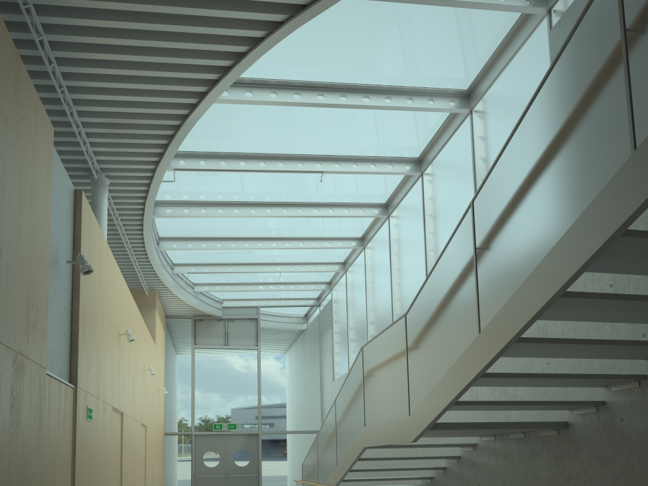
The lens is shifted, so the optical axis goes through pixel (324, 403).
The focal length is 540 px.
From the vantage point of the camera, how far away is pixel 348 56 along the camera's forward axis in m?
6.28

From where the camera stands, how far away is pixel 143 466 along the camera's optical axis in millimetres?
10910

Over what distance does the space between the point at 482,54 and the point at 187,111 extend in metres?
3.59

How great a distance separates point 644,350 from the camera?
389 cm

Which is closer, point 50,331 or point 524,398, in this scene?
point 50,331

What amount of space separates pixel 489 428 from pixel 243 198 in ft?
22.4

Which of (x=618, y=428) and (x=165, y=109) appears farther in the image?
(x=165, y=109)

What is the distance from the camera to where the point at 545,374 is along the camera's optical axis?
161 inches

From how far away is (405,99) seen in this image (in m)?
7.04

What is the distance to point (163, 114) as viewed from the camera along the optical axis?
20.9ft

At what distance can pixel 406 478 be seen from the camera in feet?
27.2

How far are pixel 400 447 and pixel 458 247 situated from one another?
10.5 feet

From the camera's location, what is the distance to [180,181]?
8.91m

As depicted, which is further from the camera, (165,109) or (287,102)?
(287,102)

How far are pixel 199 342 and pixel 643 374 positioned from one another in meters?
13.7

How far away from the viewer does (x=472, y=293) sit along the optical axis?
12.8 feet

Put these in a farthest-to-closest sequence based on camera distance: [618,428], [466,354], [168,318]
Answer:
1. [168,318]
2. [618,428]
3. [466,354]

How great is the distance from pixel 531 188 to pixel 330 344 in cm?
1238

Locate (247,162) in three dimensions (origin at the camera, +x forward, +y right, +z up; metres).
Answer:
(8.29, -1.19, 3.72)

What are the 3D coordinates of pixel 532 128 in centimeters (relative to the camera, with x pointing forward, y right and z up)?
(317, 123, 162)

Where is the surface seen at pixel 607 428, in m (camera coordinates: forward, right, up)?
(4.71, 2.48, -0.21)

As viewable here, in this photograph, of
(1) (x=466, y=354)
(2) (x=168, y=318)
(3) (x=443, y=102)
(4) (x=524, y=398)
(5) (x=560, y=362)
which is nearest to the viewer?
(1) (x=466, y=354)

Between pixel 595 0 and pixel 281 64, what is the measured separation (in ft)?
14.9
